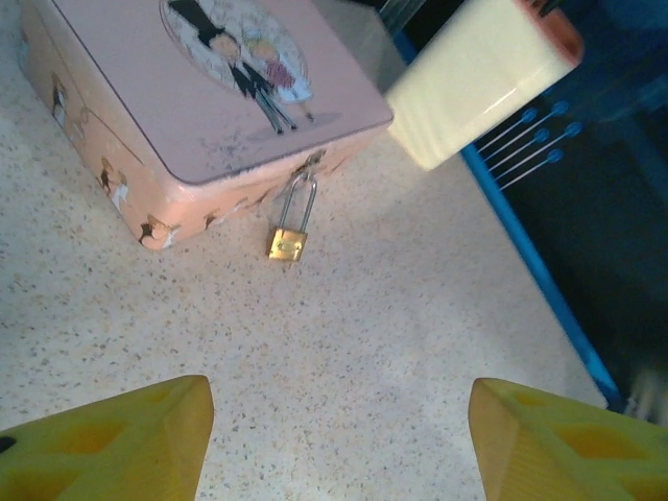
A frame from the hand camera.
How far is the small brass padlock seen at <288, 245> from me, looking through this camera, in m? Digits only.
0.334
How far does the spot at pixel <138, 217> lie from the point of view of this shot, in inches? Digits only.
10.6
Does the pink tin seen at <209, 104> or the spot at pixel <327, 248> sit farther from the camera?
spot at pixel <327, 248>
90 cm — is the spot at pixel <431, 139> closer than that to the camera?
Yes.
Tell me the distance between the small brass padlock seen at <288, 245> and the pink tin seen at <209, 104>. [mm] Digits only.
124
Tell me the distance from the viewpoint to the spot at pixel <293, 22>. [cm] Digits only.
35.7
